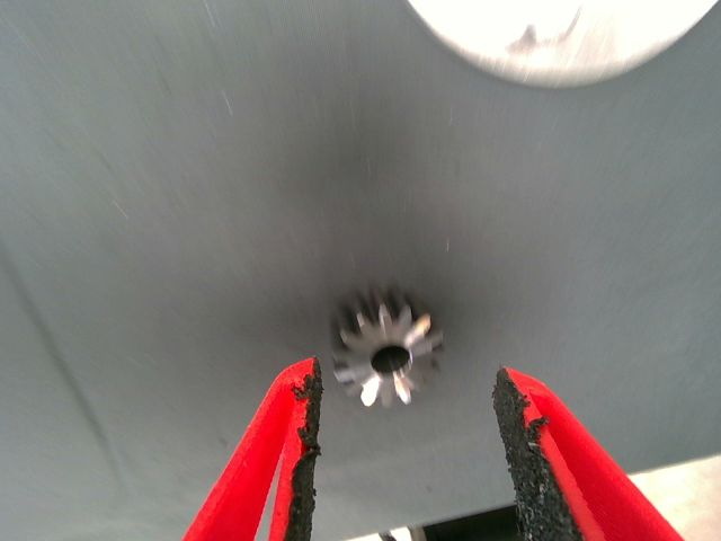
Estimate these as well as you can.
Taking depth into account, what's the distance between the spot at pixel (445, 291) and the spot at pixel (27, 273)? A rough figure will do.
16 cm.

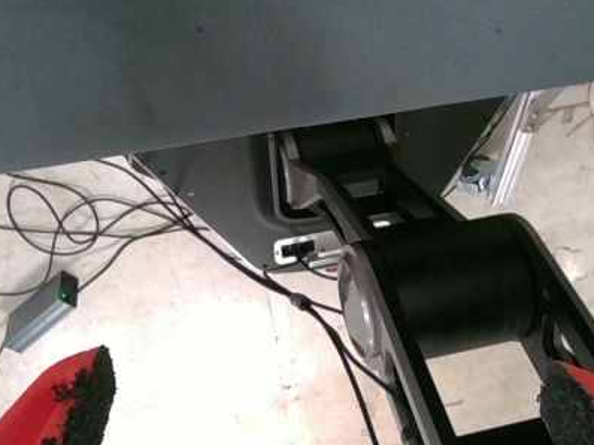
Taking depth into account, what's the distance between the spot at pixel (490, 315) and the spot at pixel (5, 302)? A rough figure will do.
120 cm.

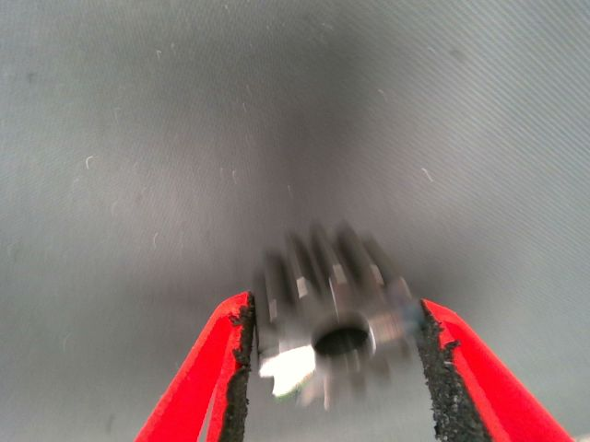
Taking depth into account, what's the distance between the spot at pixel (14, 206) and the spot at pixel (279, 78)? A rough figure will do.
7 cm.

